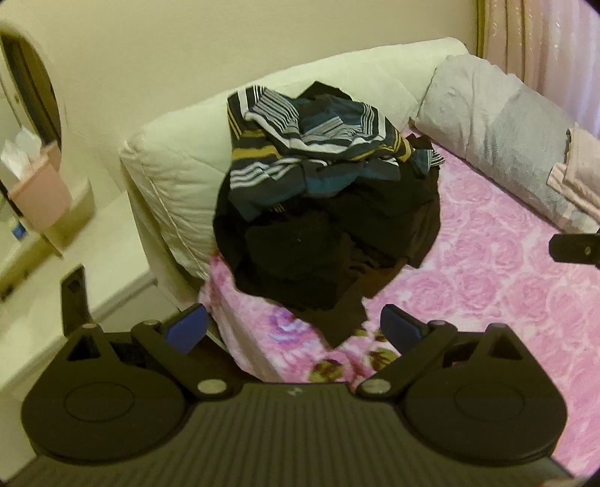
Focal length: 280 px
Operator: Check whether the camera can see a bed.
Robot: yes
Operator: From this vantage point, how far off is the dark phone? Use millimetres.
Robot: 492
